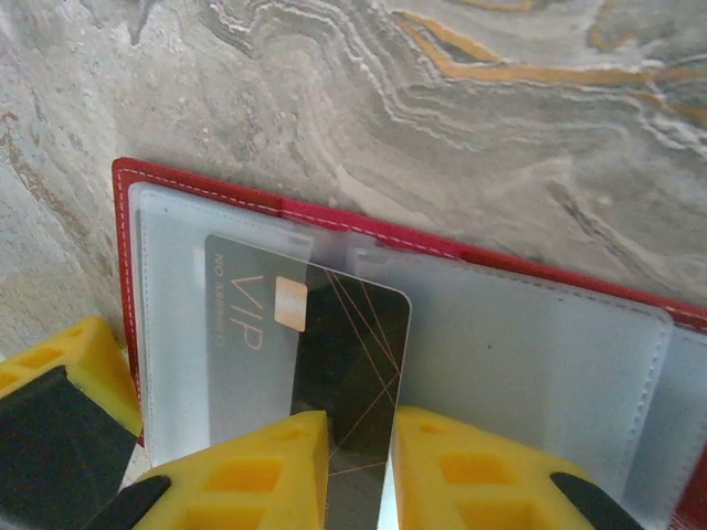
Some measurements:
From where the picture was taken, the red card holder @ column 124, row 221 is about 13 cm away.
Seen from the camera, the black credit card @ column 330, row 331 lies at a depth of 10 cm.
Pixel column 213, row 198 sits 11 cm from the camera.
